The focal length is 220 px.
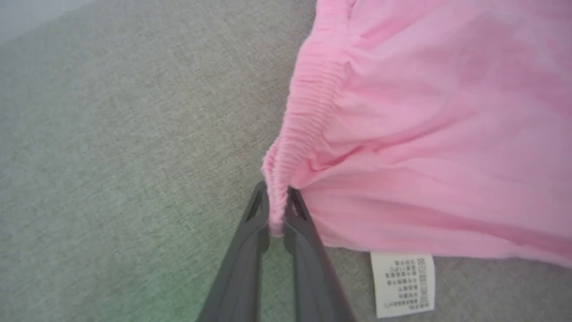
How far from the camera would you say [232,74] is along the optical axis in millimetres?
118

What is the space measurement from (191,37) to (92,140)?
0.256ft

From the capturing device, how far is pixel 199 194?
0.312ft

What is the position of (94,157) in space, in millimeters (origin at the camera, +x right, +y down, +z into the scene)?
(-88, -6, 98)

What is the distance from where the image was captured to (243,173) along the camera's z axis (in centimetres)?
9.9

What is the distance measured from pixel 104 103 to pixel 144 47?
4.1 centimetres

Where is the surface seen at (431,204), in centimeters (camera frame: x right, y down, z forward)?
(7.0, 1.6, 10.4)

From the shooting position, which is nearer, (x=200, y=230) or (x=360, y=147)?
(x=200, y=230)

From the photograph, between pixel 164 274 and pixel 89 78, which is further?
pixel 89 78

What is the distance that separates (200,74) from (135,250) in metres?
0.09

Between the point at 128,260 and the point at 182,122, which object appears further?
the point at 182,122

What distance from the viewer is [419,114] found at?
0.12 meters

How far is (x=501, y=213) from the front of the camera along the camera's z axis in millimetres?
103

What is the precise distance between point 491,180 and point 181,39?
0.617ft

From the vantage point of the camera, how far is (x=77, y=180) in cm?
9.4

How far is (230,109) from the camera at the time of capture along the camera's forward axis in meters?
0.11

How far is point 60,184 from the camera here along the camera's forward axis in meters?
0.09
